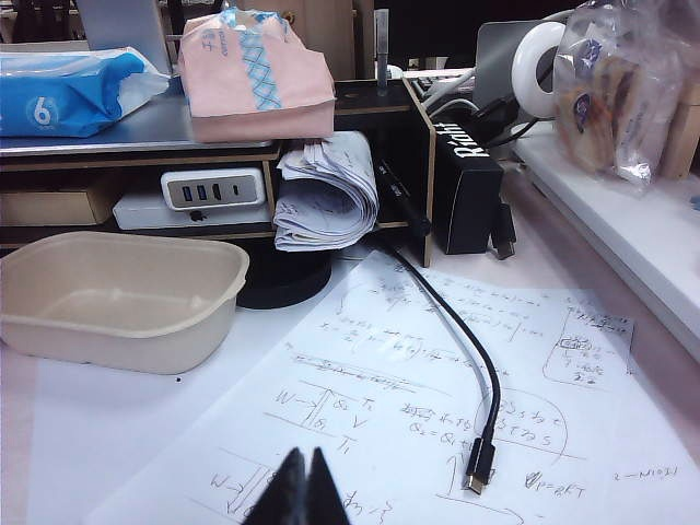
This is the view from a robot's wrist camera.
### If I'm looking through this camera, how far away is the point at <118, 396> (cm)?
31.5 cm or so.

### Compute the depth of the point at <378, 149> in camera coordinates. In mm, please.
The camera is 497 mm from the point at <378, 149>.

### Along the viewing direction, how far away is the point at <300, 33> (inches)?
21.4 in, roughly.

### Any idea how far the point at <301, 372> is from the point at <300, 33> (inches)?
Best guess: 15.3 in.

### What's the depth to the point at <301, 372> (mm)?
About 328 mm from the camera.

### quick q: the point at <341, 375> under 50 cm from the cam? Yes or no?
Yes

